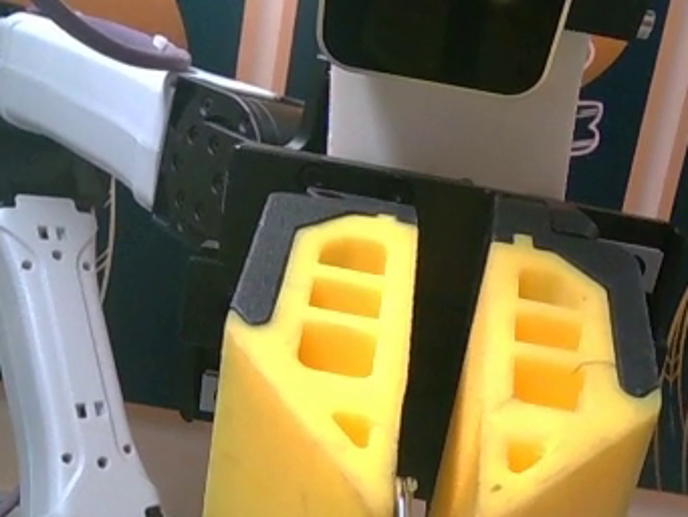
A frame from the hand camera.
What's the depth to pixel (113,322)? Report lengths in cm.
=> 72.7 cm
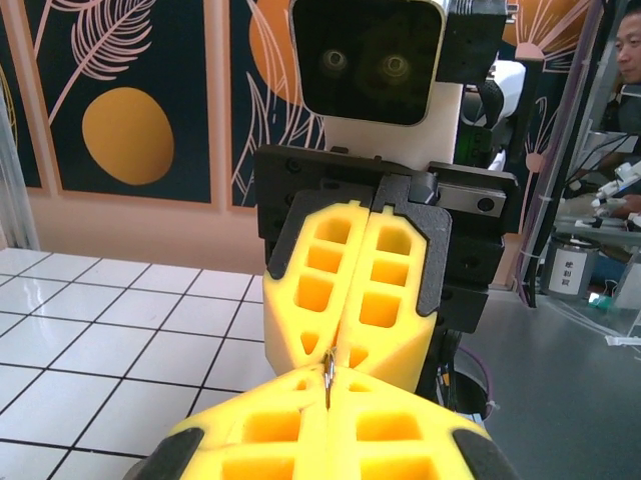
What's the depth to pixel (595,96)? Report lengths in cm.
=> 59.9 cm
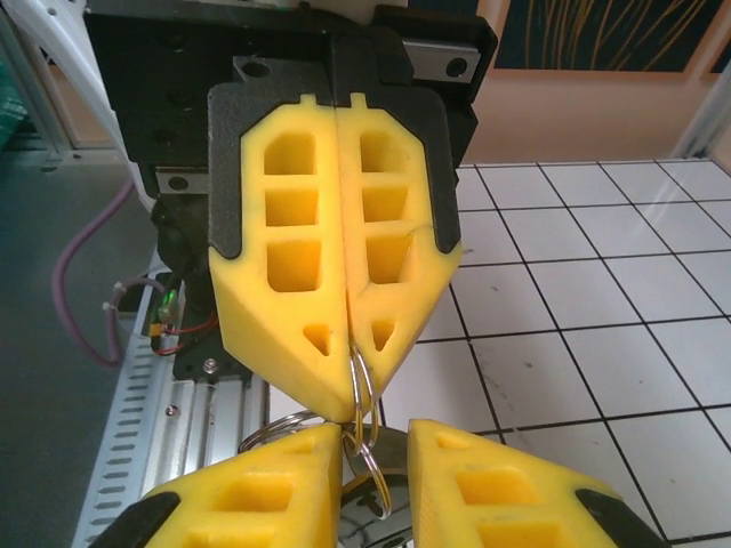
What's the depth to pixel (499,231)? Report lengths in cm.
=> 57.7 cm
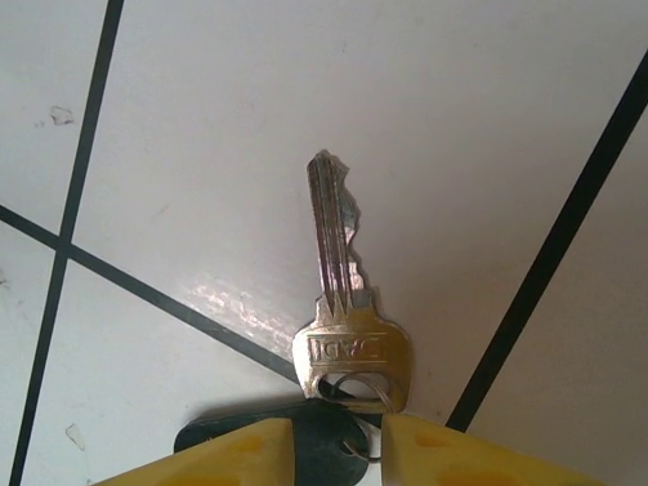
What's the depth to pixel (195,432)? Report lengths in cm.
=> 11.7 cm
